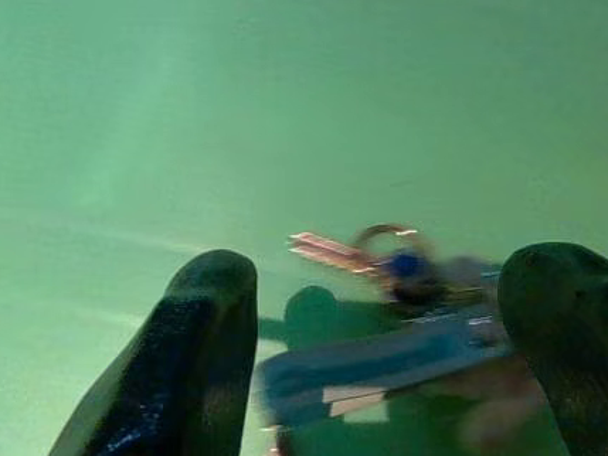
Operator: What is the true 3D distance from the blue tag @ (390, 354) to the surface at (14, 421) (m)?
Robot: Around 0.090 m
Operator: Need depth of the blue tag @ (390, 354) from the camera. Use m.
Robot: Around 0.132 m
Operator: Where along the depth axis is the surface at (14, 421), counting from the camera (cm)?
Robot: Around 13.9 cm
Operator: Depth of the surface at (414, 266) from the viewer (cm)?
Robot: Around 15.1 cm
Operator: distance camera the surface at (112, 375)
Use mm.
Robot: Around 68 mm
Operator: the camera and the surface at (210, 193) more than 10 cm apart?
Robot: Yes
